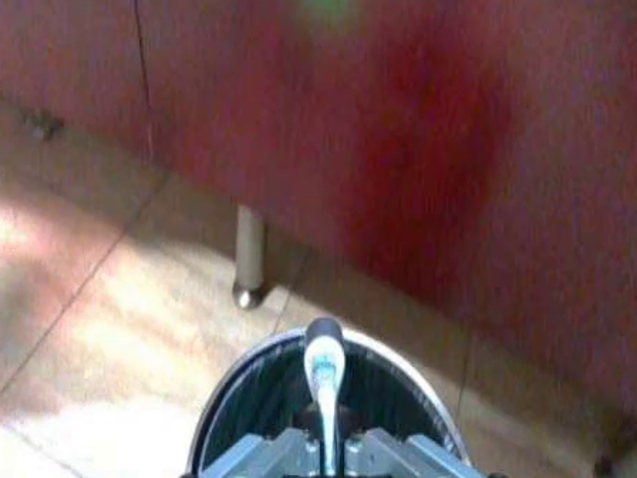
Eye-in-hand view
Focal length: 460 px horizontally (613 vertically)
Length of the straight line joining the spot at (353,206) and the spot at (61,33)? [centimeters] They're about 40.5 cm apart.
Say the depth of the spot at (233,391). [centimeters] The camera is 39.5 cm from the spot at (233,391).
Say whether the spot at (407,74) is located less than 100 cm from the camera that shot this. Yes
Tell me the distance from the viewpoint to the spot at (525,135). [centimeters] It's about 43.3 cm away.
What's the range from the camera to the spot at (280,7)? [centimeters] The camera is 46.1 cm from the spot at (280,7).
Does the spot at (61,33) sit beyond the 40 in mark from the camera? No
